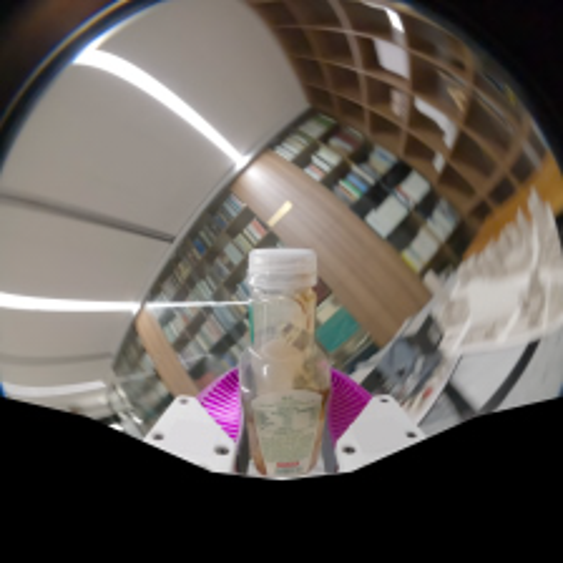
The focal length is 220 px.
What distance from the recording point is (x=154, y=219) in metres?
2.49

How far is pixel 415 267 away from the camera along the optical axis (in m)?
1.88

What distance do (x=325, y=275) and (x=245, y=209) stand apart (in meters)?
1.32

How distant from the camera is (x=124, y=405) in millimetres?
3471

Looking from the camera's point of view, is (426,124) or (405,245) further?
(405,245)

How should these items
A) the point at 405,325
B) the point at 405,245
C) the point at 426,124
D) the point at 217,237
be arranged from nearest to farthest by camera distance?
1. the point at 405,325
2. the point at 426,124
3. the point at 405,245
4. the point at 217,237

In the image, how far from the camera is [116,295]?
280.1cm

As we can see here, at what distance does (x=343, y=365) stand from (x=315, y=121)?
305.9cm

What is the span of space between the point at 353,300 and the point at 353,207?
1.03 m

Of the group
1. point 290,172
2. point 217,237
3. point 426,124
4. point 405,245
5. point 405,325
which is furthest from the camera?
point 217,237

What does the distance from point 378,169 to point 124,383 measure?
5874 millimetres

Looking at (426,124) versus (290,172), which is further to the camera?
(290,172)

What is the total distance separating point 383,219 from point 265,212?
4.402 feet

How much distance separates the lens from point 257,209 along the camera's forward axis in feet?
8.37

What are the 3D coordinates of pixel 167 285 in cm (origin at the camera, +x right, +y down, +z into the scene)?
(-178.4, 7.0, 309.4)

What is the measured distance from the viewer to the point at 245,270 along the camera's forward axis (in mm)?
2596

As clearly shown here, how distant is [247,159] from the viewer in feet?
8.63

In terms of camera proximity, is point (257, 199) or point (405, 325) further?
point (257, 199)

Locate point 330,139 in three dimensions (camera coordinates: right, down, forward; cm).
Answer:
(60.4, -175.6, 227.4)

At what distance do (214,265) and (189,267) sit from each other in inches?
18.56

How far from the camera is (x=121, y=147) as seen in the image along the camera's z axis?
1.44m

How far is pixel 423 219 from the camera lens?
6.580 feet

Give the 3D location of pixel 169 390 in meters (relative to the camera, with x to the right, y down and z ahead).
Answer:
(-1.822, 1.787, 2.892)
